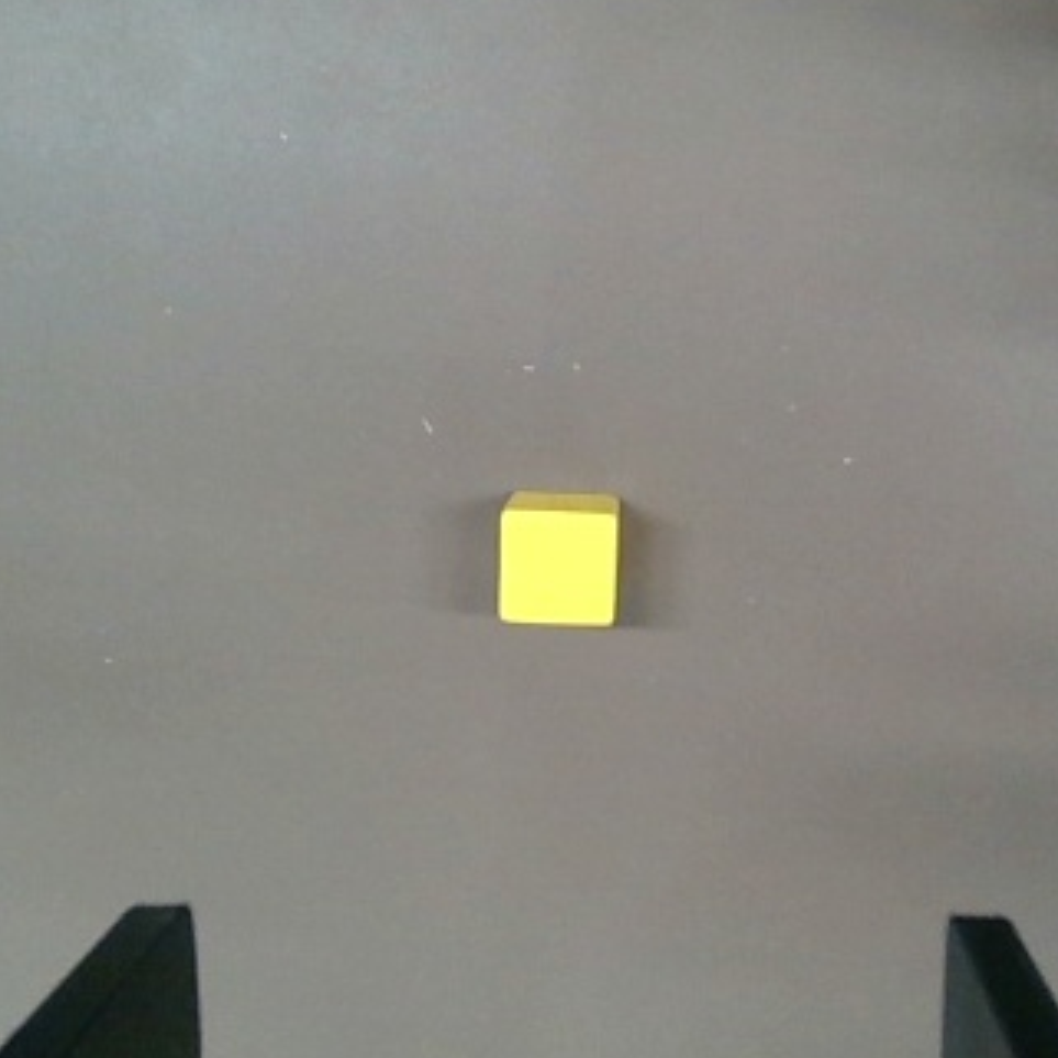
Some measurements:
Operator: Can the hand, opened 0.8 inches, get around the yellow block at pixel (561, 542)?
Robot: no
